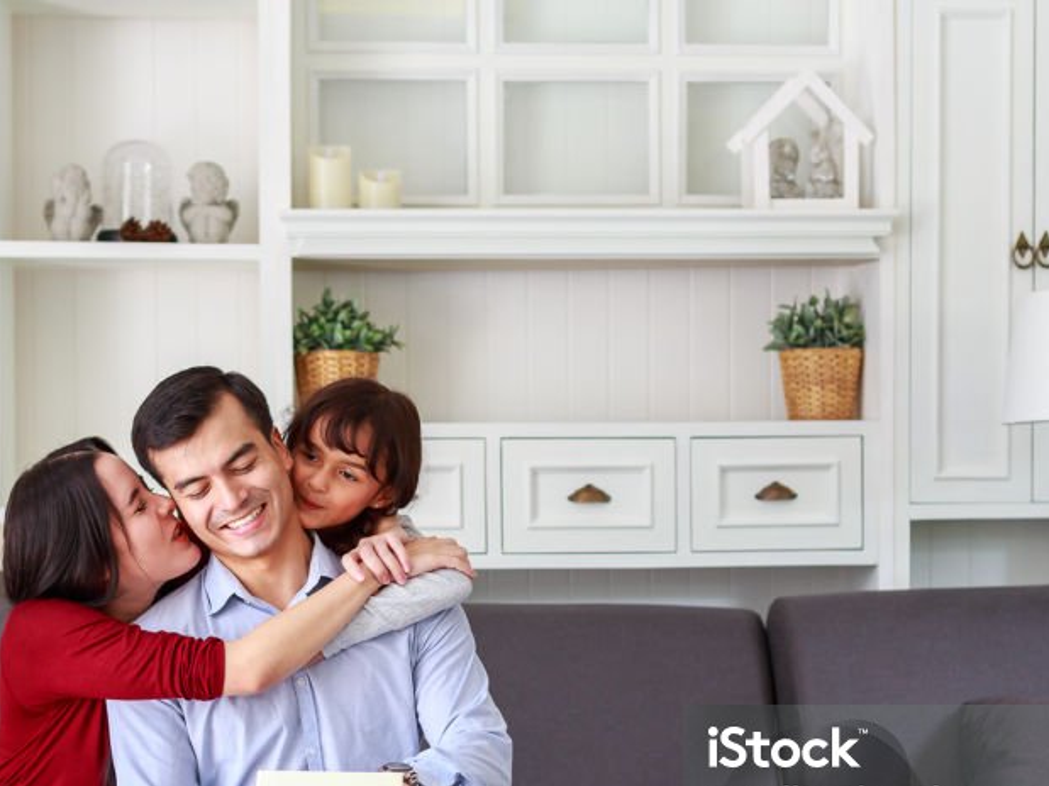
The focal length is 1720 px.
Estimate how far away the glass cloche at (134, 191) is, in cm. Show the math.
Edge pixels: (138, 140), (138, 242)
True size ≈ 19.0 cm
Size in pixels = 242 − 140 = 102 px
Depth = focal length × true size / size in pixels = 1720 × 19.0 / 102 = 320.4 cm
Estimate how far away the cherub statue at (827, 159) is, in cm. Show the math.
Edge pixels: (828, 119), (828, 199)
True size ≈ 15.2 cm
Size in pixels = 199 − 119 = 80 px
Depth = focal length × true size / size in pixels = 1720 × 15.2 / 80 = 326.8 cm
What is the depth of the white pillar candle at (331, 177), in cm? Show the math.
Edge pixels: (331, 145), (331, 209)
True size ≈ 11.8 cm
Size in pixels = 209 − 145 = 64 px
Depth = focal length × true size / size in pixels = 1720 × 11.8 / 64 = 317.1 cm
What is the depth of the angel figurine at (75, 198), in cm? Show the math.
Edge pixels: (72, 164), (72, 241)
True size ≈ 14.3 cm
Size in pixels = 241 − 164 = 77 px
Depth = focal length × true size / size in pixels = 1720 × 14.3 / 77 = 319.4 cm
